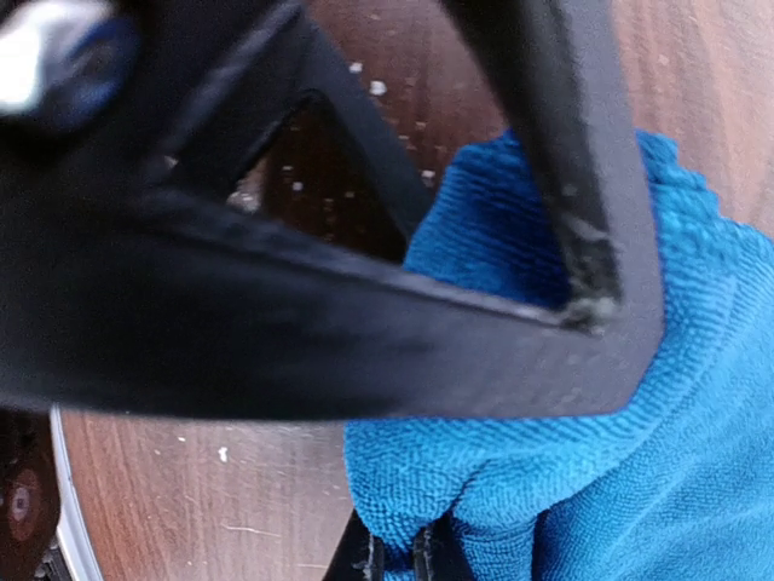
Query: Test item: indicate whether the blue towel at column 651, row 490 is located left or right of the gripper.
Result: right
